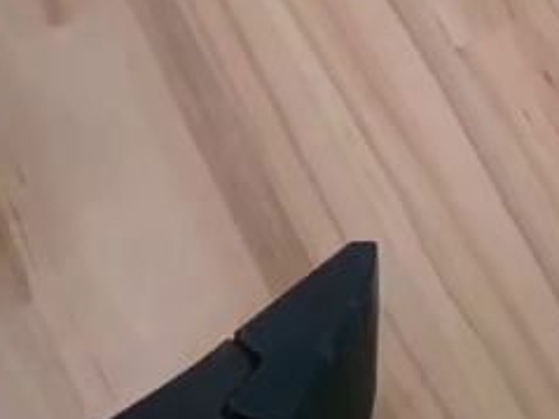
The camera depth at the point at (52, 223) is 0.44 meters.
The camera sees the point at (249, 331) at a depth of 0.08 meters.
Measured point to point, the point at (249, 331) and the point at (52, 223) are 0.38 meters apart.
distance from the point at (178, 50) to the point at (515, 101) is roughly 0.21 meters
The point at (499, 300) lies at roughly 0.43 meters from the camera.
The photo places the point at (293, 1) at a depth of 0.46 meters.
